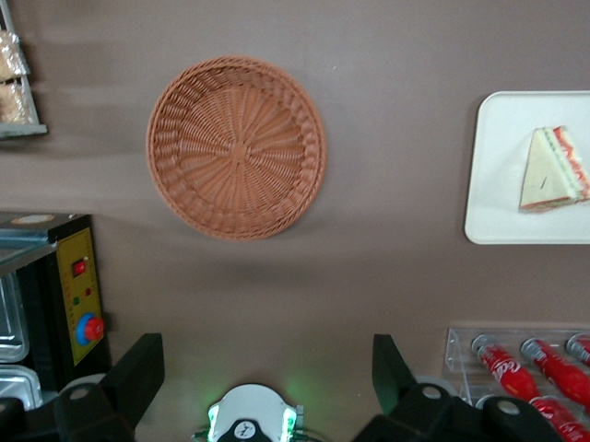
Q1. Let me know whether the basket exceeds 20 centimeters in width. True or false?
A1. true

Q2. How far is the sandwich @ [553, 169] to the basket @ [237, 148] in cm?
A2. 51.7 centimeters

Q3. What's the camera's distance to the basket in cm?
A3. 61.7 centimeters

